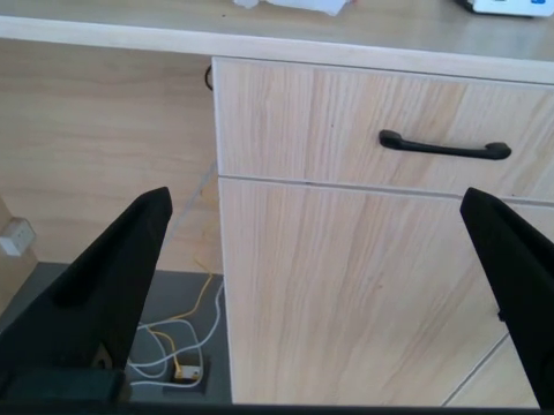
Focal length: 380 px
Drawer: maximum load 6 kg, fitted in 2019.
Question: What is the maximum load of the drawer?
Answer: The drawer's maximum load is 6 kg.

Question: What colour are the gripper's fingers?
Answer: Black

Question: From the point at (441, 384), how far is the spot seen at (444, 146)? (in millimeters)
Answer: 539

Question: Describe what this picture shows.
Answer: A gripper's two fingers are in front of a light wood-grain desk unit with a drawer and cupboard, with tangled cables on the floor to the left.

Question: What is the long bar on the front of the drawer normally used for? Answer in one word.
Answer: Pulling

